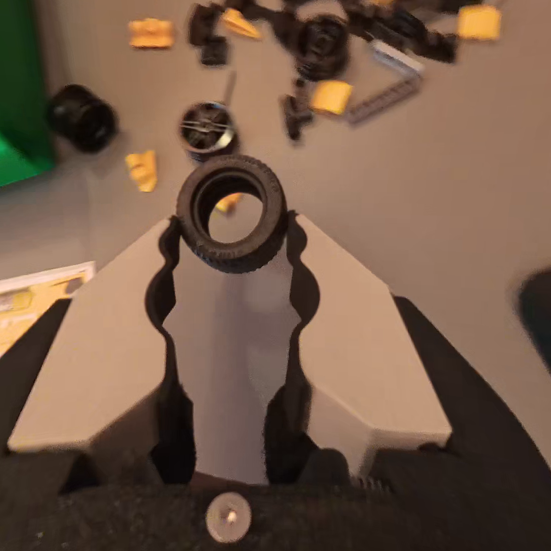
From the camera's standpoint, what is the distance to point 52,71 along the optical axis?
0.728 ft

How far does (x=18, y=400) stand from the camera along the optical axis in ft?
0.215

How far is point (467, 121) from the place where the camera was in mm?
196

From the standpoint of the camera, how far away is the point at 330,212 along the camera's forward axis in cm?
19.4

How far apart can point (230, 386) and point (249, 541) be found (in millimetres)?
135

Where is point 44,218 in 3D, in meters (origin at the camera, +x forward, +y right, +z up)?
(0.205, -0.134, 0.033)

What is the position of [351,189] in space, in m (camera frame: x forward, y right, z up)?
(0.195, 0.037, 0.045)

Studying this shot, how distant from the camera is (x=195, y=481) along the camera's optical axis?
17.6 centimetres

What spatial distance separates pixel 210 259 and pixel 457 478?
99 mm

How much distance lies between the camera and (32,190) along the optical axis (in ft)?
0.685

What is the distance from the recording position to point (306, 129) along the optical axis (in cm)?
20.2

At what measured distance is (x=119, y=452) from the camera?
6.4cm

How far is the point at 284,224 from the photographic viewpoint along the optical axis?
0.141 metres

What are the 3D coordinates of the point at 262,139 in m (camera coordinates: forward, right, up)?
(0.203, -0.008, 0.075)

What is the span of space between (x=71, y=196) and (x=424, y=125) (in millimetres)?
196
